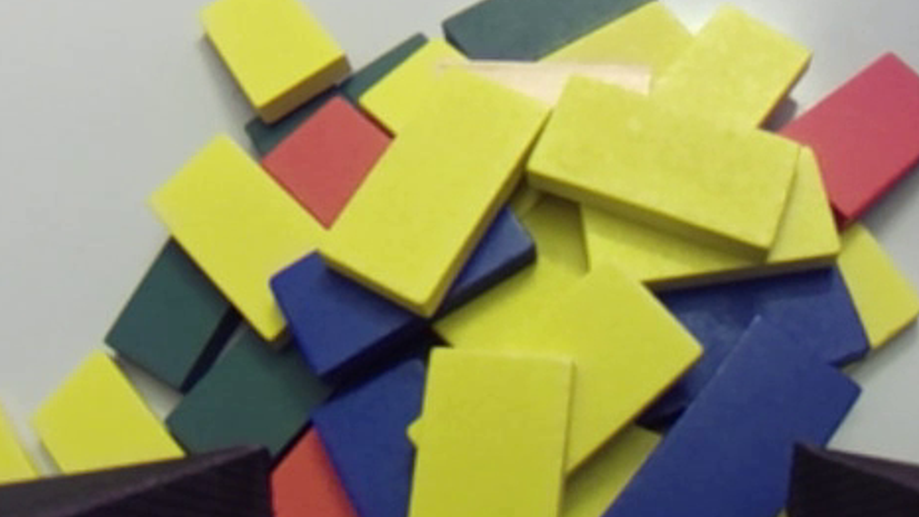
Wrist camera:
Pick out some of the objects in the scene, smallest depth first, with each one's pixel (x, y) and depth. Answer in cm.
- yellow wooden block: [626, 348], 13.4 cm
- blue wooden block: [342, 328], 14.3 cm
- yellow wooden block: [807, 235], 14.3 cm
- yellow wooden block: [424, 204], 14.5 cm
- yellow wooden block: [602, 145], 14.8 cm
- yellow wooden block: [95, 419], 15.1 cm
- yellow wooden block: [223, 210], 16.2 cm
- red wooden block: [324, 160], 16.6 cm
- yellow wooden block: [736, 70], 16.7 cm
- yellow wooden block: [651, 36], 17.9 cm

